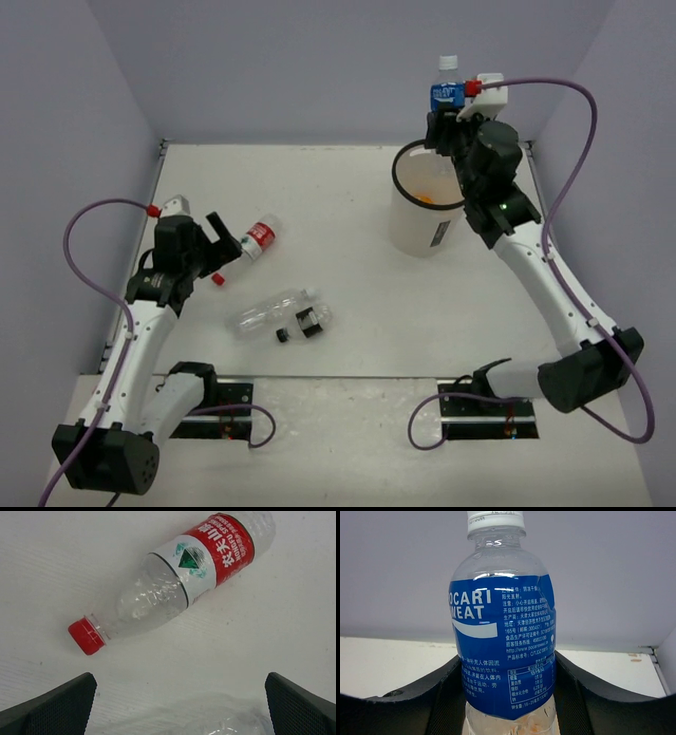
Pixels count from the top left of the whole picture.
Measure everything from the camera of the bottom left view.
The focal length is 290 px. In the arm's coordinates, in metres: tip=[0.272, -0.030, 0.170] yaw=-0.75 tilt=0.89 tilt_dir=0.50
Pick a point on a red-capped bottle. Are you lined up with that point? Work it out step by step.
Red-capped bottle: pixel (187, 570)
Going straight down, the gripper lands at: (126, 667)
Offset right in the picture ≈ 0.044 m
Offset up in the picture ≈ 0.089 m
Picture right, in the arm's axes = (cos(yaw), sin(yaw)) = (cos(-0.75), sin(-0.75)) = (0.732, -0.682)
Picture up, in the arm's axes = (-sin(yaw), cos(yaw)) = (0.682, 0.732)
Move = offset right * picture right + offset up * picture up = 0.044 * (0.732, -0.682) + 0.089 * (0.682, 0.732) = (0.093, 0.035) m
Goal = tip + move = (0.272, -0.030) + (0.093, 0.035) = (0.365, 0.005) m
Distance to move = sqrt(0.093^2 + 0.035^2) = 0.099 m
Lined up (within 0.02 m)? 0.099 >= 0.02, so no
